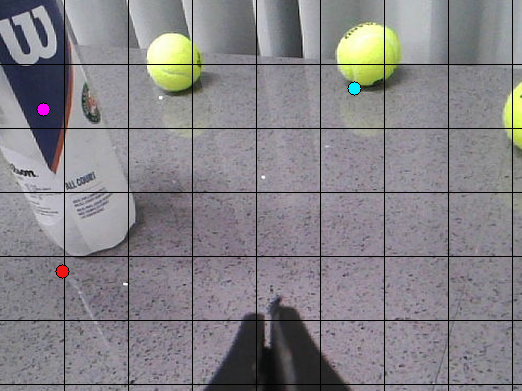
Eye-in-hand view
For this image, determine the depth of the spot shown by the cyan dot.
23.9 inches
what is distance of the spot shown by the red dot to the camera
16.4 inches
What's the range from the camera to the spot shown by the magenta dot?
13.7 inches
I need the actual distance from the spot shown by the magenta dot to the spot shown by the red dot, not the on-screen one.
5.3 inches
